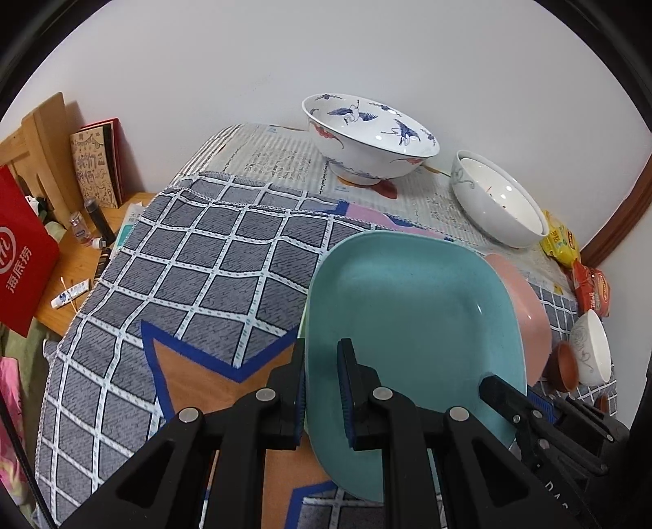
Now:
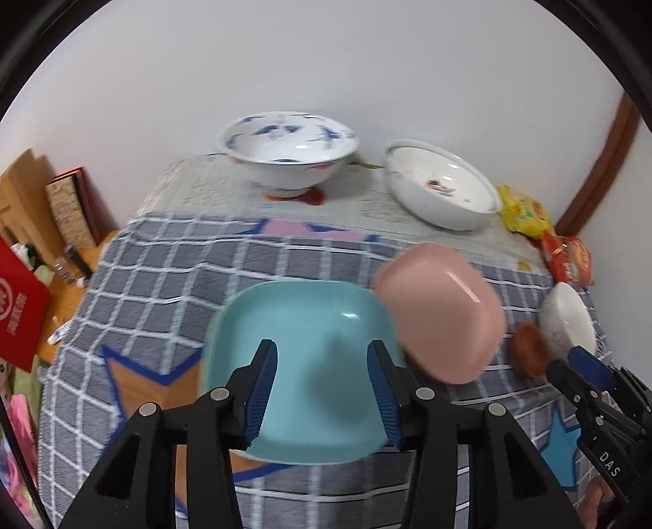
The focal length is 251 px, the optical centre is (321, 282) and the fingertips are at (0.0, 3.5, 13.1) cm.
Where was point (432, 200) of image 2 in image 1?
[501, 214]
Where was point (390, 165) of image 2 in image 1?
[464, 173]
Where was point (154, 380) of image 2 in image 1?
[219, 373]
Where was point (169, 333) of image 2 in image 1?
[242, 314]
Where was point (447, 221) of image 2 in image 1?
[507, 236]
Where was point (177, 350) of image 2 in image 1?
[253, 336]
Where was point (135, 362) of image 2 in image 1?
[195, 348]
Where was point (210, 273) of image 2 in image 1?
[293, 249]
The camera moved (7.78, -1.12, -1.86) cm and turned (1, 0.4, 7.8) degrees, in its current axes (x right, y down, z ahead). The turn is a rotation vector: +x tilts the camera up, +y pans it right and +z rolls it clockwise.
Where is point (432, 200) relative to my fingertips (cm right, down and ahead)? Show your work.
In image 1: (501, 214)
Lens distortion: too large to triangulate
Estimated depth ≈ 27.1 cm
Right of the camera ≈ 13.3 cm
Down from the camera ≈ -10.0 cm
Offset = (right, down, depth) - fingertips = (13.3, -10.0, 27.1) - (0.0, 3.5, 13.1) = (13.3, -13.5, 14.0) cm
Would the fingertips close on that exact spot? no
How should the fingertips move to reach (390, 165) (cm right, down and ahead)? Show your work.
In image 1: (464, 173)
Lens distortion: too large to triangulate
Estimated depth ≈ 29.6 cm
Right of the camera ≈ 9.0 cm
Down from the camera ≈ -15.5 cm
Offset = (right, down, depth) - fingertips = (9.0, -15.5, 29.6) - (0.0, 3.5, 13.1) = (9.0, -19.0, 16.5) cm
Would the fingertips close on that exact spot? no
